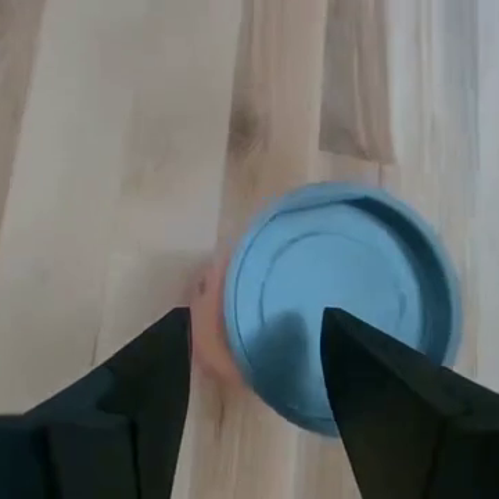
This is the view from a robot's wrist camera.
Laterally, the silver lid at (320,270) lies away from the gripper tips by 0.8in right.
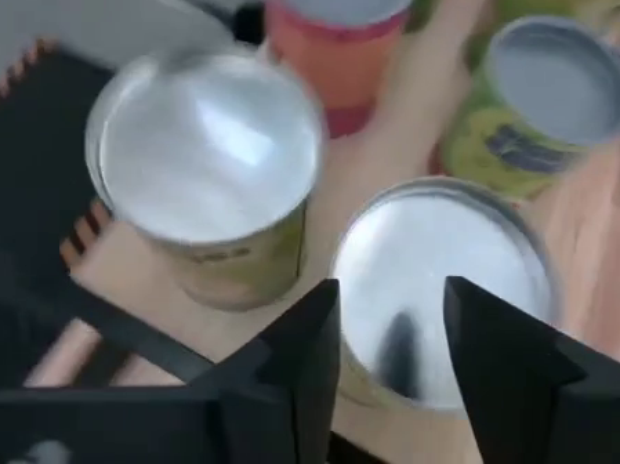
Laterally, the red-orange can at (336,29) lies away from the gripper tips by 0.7in left.
